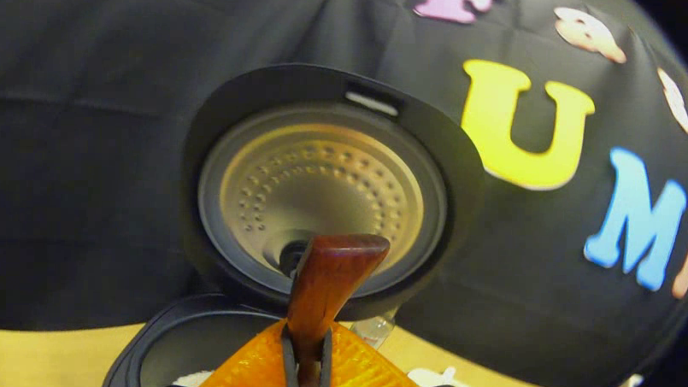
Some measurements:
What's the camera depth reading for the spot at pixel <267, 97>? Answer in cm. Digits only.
14.9

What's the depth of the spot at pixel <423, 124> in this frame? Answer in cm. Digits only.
15.6

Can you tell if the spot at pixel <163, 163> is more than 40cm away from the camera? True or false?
True

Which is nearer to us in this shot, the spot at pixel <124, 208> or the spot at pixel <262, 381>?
spot at pixel <262, 381>

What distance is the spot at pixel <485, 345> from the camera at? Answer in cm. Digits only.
54.9

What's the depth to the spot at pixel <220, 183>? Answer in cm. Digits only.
19.7

